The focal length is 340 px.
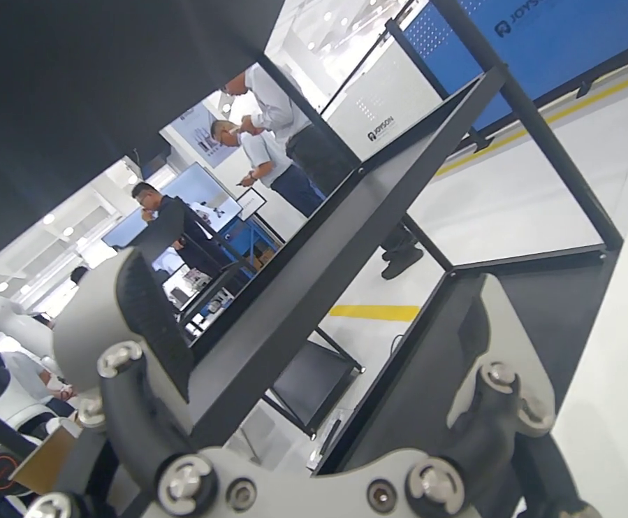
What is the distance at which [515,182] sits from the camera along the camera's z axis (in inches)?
69.63

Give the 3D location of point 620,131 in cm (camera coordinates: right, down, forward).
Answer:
(134.6, -55.8, 138.9)

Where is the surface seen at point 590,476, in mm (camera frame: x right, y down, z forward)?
(128, 101, 144)

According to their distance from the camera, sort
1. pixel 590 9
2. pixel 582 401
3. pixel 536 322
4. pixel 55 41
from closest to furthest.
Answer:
pixel 582 401 < pixel 55 41 < pixel 536 322 < pixel 590 9

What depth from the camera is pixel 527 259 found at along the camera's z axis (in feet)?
2.069

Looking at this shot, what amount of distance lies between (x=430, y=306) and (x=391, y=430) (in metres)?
0.299

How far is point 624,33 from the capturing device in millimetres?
1519

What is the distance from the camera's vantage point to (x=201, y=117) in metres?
3.291

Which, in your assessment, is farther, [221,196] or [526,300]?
[221,196]

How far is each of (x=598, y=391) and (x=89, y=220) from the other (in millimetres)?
5147

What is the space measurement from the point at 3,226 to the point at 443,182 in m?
2.622

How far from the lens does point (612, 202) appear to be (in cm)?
115.8

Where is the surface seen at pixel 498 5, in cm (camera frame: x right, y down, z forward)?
(102.6, -141.5, 178.3)

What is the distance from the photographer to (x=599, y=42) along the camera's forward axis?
1.621m

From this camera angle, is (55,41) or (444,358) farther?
(444,358)

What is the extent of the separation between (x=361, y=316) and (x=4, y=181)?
1.679 meters

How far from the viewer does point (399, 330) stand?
4.921 ft

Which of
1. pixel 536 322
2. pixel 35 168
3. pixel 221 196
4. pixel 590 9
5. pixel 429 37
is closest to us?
pixel 35 168

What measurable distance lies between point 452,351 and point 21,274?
5149mm

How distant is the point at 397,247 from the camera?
6.384 feet

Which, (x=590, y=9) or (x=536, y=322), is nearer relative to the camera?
(x=536, y=322)

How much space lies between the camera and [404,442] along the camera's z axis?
547 millimetres

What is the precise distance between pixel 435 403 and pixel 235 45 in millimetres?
696
